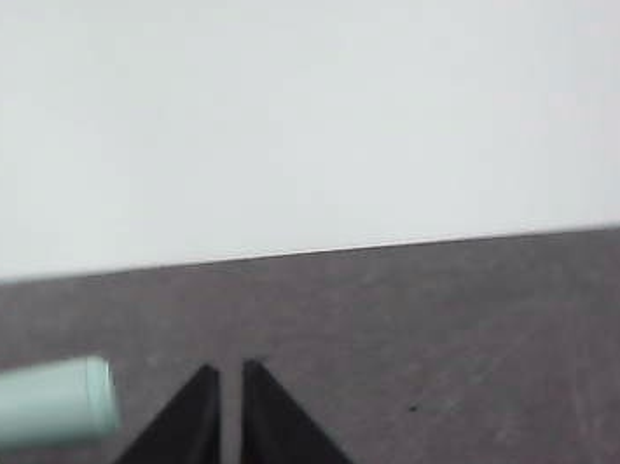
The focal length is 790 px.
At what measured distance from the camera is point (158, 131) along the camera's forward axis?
0.738m

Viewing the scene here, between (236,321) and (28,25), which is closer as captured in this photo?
(236,321)

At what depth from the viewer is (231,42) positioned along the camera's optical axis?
0.715 meters

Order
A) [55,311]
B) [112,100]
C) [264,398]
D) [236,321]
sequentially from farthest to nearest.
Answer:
[112,100] > [55,311] > [236,321] > [264,398]

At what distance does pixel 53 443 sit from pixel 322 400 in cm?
24.6

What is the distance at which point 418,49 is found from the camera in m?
0.725

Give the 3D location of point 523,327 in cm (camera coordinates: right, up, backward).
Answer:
(15.2, -6.8, -59.3)

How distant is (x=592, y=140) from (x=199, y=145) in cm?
36.3

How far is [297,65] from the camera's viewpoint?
0.725m

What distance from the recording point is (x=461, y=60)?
0.729m

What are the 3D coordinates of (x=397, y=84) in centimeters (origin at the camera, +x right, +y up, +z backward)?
(8.0, 13.6, -73.4)

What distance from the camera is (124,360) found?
58.5cm

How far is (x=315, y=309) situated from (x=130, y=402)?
18.1cm

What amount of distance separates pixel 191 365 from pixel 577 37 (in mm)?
449

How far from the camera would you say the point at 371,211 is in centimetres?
76.9

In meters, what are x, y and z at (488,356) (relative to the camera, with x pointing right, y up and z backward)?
(0.119, -0.084, -0.552)

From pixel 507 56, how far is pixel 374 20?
0.124 metres

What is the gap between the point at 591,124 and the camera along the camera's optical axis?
0.750 m

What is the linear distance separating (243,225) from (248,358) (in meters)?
0.220

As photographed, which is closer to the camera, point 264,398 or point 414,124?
point 264,398

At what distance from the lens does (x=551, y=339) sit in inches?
22.49

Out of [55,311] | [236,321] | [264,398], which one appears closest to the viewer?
[264,398]
